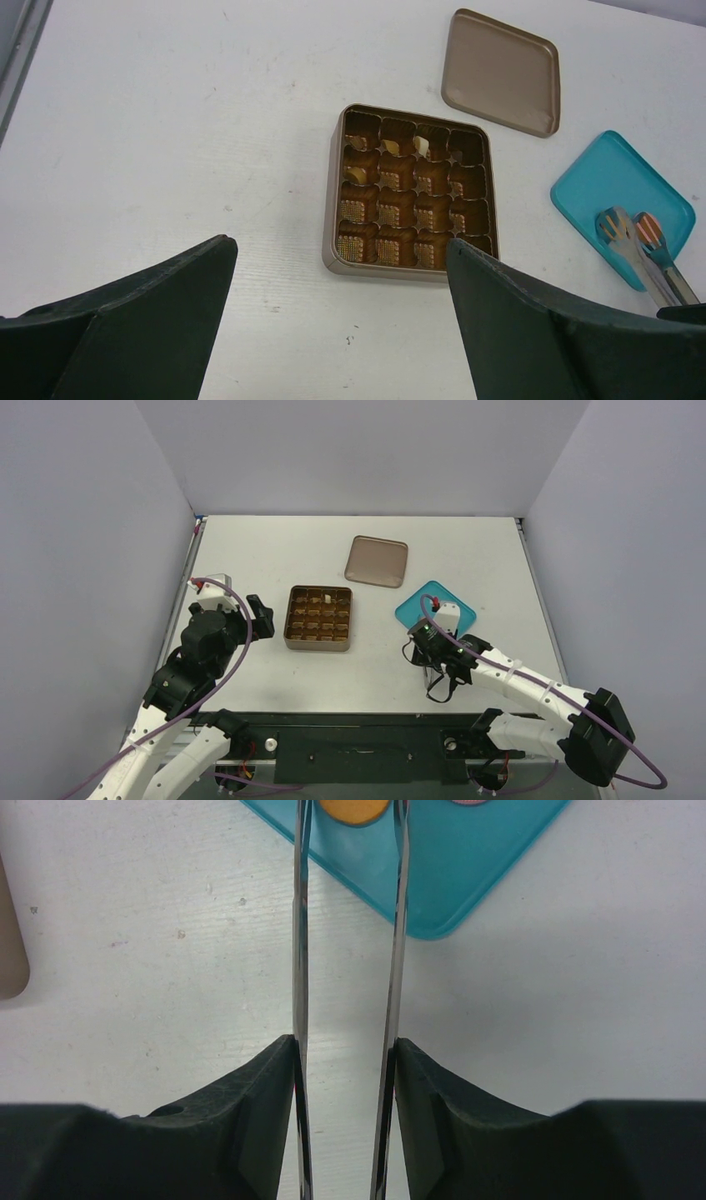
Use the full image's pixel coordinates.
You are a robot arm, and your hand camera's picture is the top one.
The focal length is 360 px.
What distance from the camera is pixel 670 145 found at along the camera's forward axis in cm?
58.4

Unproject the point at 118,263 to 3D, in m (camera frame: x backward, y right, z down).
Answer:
(-0.351, -0.229, 0.058)

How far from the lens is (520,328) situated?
0.08 m

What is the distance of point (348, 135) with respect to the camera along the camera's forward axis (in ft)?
1.40

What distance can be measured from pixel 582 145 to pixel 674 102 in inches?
9.69

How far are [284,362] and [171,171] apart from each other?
9.28 inches

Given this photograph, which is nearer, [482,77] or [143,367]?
[143,367]

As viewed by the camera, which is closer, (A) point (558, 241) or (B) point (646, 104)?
(A) point (558, 241)

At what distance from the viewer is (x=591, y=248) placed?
1.588 ft

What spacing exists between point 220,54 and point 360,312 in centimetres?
35.5

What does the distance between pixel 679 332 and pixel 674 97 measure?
0.81m

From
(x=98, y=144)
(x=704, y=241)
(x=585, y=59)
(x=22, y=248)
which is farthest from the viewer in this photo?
(x=585, y=59)

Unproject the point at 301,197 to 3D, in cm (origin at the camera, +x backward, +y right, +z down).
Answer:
(-41.5, -5.8, -0.9)

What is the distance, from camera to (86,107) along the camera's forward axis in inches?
15.43

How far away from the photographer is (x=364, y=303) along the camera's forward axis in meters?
0.39

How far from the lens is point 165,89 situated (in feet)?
1.37

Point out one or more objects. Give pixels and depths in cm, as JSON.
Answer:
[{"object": "tin", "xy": [334, 216], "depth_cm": 36.9}]

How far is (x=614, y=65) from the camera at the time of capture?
0.62m
